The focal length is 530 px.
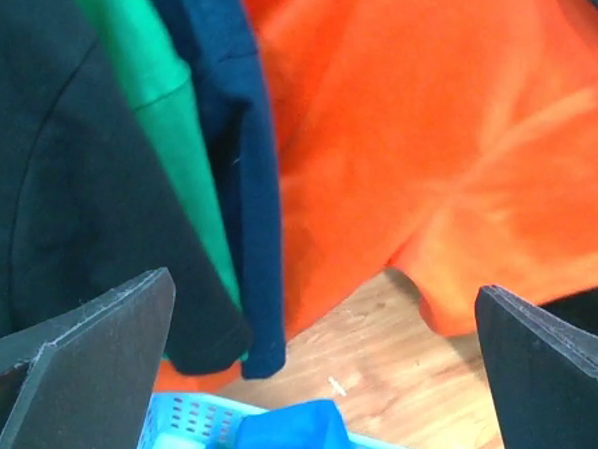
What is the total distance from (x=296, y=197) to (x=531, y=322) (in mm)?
239

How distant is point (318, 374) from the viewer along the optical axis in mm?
576

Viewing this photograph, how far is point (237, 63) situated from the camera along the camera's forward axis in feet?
0.81

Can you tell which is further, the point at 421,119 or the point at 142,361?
the point at 421,119

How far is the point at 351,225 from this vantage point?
327mm

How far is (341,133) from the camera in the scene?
0.32 m

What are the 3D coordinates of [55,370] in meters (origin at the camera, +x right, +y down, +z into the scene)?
(-0.041, 0.024, 0.089)

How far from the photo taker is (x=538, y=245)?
0.998ft

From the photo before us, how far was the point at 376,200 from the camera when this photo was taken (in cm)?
31.6

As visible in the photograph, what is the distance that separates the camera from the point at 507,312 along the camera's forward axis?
122mm

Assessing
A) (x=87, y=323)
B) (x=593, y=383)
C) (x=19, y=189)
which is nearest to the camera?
(x=593, y=383)

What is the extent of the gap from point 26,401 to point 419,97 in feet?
0.82

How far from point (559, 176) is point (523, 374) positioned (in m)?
0.20

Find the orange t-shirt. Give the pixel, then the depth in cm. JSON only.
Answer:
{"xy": [452, 127], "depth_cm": 28.1}

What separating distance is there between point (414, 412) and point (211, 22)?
474 mm

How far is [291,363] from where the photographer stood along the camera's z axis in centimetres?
58.0

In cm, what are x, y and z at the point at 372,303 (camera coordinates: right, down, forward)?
(9.3, 10.1, 66.4)

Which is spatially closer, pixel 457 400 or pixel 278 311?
pixel 278 311
